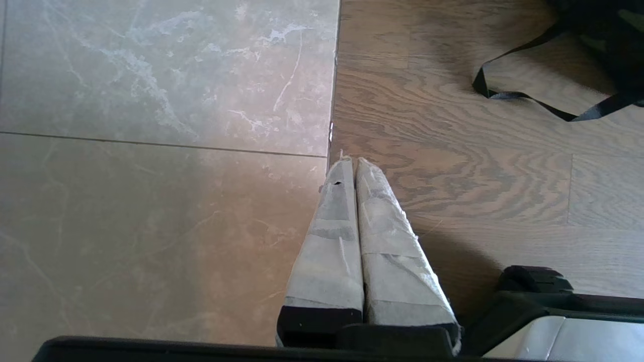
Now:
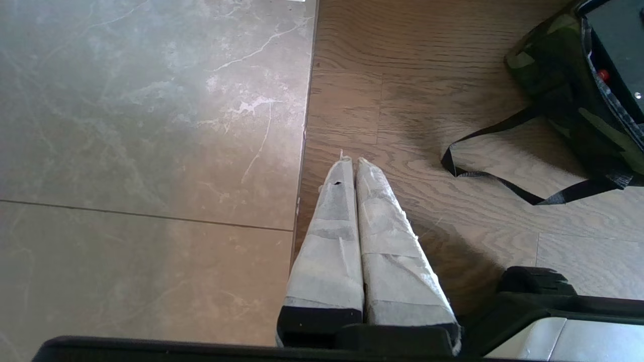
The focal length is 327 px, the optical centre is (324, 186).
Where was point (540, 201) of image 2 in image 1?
[574, 117]
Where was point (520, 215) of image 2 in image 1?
[553, 136]
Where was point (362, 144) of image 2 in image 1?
[393, 69]
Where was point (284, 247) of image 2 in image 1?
[318, 173]
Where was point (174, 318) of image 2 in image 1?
[208, 249]
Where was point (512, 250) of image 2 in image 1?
[546, 172]
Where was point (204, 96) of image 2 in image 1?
[234, 25]
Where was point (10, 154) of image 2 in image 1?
[40, 88]
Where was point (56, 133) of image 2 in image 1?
[85, 66]
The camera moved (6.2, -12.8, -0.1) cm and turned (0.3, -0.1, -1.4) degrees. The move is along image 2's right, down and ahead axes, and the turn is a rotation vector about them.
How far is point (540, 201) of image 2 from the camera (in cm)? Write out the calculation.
Same point in image 1: (574, 117)
Lens distortion: small
With the camera's turn undone = (574, 117) rotated by (-0.3, 0.1, 1.4) degrees = (576, 125)
Shift in y = 125 - 201 = -76 px
Pixels from centre = 125 - 186 = -61 px
Depth = (focal length × move down - pixels from centre × move ahead) / shift = (327 × (-12.8) - (-61) × (-0.1)) / (-76) = (-4185.6 - 6.1) / (-76) = -4191.7 / (-76) = 55.2 cm
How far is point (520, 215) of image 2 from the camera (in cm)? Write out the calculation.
Same point in image 1: (553, 136)
Lens distortion: small
With the camera's turn undone = (553, 136) rotated by (-0.3, 0.1, 1.4) degrees = (555, 143)
Shift in y = 143 - 215 = -72 px
Pixels from centre = 143 - 186 = -43 px
Depth = (focal length × move down - pixels from centre × move ahead) / shift = (327 × (-12.8) - (-43) × (-0.1)) / (-72) = (-4185.6 - 4.3) / (-72) = -4189.9 / (-72) = 58.2 cm
